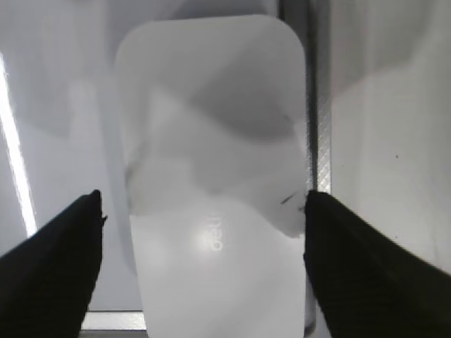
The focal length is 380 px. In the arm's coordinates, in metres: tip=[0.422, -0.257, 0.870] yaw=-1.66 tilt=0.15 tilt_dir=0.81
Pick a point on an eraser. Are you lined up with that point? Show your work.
Eraser: pixel (215, 175)
Going straight down, the gripper lands at: (204, 197)
Offset right in the picture ≈ 0.003 m
Offset up in the picture ≈ 0.008 m
Picture right, in the arm's axes = (cos(yaw), sin(yaw)) = (cos(-1.66), sin(-1.66)) = (-0.089, -0.996)
Picture up, in the arm's axes = (-sin(yaw), cos(yaw)) = (0.996, -0.089)
Move = offset right * picture right + offset up * picture up = 0.003 * (-0.089, -0.996) + 0.008 * (0.996, -0.089) = (0.008, -0.004) m
Target = tip + move = (0.422, -0.257) + (0.008, -0.004) = (0.430, -0.261) m
Length of the move = sqrt(0.008^2 + (-0.004)^2) = 0.009 m
Lined up (within 0.02 m)? 0.009 < 0.02, so yes
